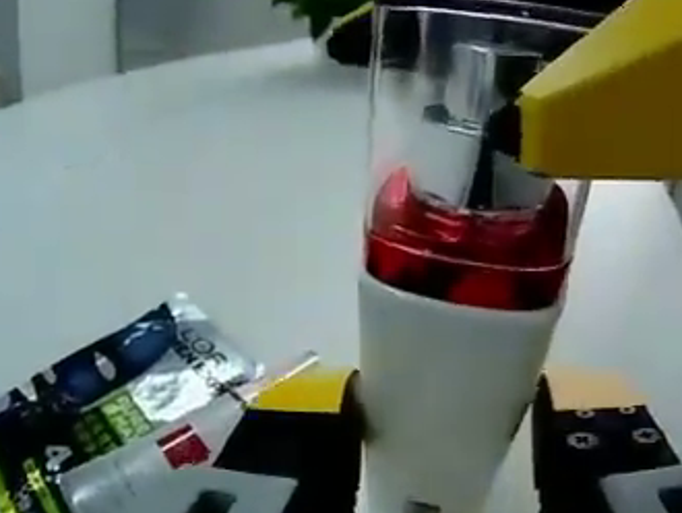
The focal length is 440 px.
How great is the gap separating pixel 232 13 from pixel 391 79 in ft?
9.10

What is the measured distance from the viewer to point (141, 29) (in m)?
2.64

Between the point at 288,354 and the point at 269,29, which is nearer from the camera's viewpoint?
the point at 288,354

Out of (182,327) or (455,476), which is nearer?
(455,476)

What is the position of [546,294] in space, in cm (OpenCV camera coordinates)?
(3.5, 0.7, 6.9)

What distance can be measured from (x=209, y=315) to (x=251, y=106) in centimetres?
47.1

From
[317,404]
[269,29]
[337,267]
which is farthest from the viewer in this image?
[269,29]

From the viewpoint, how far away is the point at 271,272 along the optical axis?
0.28 meters

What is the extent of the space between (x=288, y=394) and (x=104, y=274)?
0.23 metres

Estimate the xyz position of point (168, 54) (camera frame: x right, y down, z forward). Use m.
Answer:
(-1.270, -1.312, 2.649)

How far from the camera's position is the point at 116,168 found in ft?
1.40

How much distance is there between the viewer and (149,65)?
2.75m

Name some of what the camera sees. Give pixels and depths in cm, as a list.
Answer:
- bottle (457, 296): 7.1 cm

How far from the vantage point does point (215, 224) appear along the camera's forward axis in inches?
13.12

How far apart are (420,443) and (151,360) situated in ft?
0.54

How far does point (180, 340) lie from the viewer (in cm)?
22.2

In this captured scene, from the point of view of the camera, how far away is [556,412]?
0.08 metres

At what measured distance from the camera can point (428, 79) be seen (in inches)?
2.42
